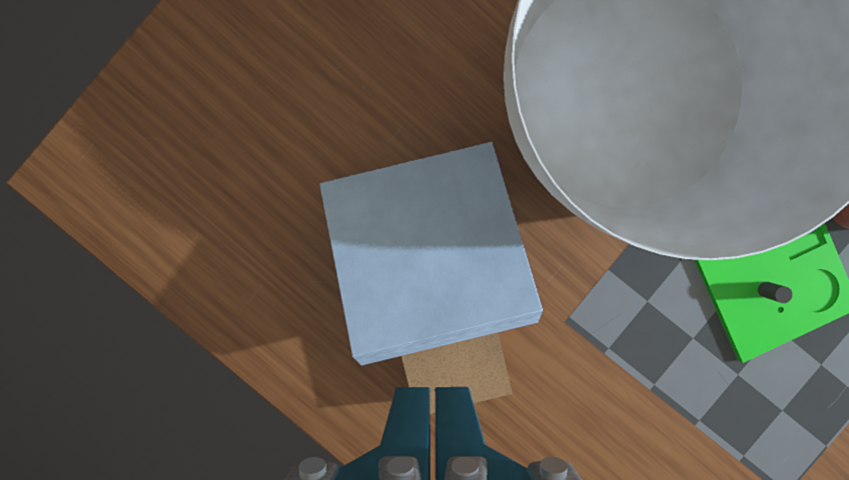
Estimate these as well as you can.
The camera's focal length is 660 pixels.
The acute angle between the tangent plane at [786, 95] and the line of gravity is 12 degrees.
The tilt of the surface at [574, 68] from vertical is 90 degrees.
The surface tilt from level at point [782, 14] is 79 degrees.
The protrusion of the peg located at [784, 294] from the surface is 1 inch.
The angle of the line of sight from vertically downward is 5 degrees.
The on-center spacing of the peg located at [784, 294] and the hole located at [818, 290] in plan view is 2 inches.
